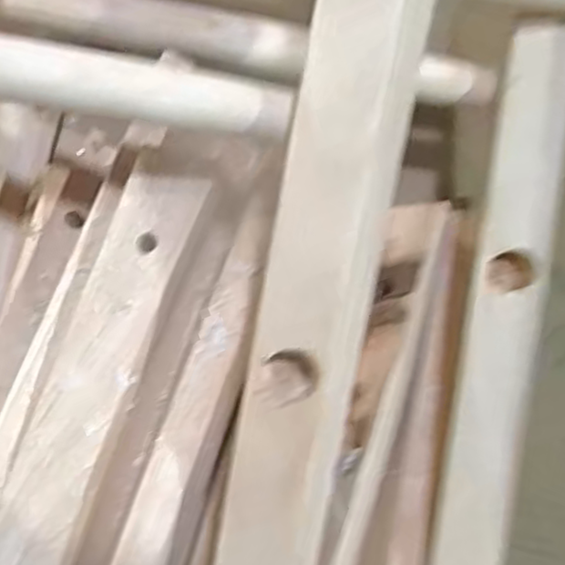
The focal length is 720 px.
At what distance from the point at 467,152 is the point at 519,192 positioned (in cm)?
9.3

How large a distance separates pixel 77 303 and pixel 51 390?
4.1cm

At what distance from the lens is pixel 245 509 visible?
0.27 metres

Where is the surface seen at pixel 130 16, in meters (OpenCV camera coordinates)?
(-0.079, -0.134, 0.377)

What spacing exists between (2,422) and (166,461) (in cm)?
7.4

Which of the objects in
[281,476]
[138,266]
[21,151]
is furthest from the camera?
[21,151]

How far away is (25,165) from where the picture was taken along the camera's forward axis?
41.2cm

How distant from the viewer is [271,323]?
0.27 meters

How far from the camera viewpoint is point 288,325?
0.27 meters

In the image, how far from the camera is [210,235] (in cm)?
34.2

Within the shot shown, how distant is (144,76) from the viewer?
28.5 cm

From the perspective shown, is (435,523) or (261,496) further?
(435,523)

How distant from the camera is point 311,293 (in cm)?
26.5

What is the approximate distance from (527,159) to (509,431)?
12.9 centimetres

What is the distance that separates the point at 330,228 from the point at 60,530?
162 millimetres

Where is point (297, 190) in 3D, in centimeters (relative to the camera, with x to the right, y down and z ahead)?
(0.4, -3.3, 27.0)

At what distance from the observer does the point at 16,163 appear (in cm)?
40.9

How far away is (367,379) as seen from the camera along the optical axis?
359 millimetres

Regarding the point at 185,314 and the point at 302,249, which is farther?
the point at 185,314

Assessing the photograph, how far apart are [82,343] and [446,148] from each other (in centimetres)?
26.7

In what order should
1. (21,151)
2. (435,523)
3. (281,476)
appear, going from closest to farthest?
(281,476) < (435,523) < (21,151)

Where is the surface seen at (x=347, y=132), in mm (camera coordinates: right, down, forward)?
(21, -51, 263)

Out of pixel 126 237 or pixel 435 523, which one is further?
pixel 435 523
